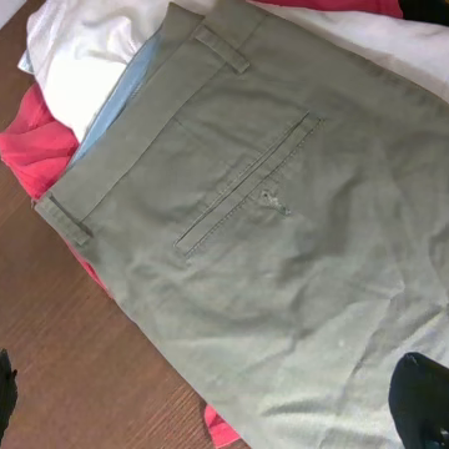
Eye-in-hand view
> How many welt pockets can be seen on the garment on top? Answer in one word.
One
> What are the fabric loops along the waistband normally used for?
They hold a belt in place around the waist.
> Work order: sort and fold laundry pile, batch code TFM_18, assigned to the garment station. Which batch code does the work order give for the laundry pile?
TFM_18
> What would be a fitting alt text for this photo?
Folded olive-grey trousers lie on top of other clothes on a brown wooden surface.
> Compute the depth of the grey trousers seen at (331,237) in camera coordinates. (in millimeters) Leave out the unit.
265
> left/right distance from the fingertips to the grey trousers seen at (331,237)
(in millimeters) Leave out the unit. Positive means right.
83
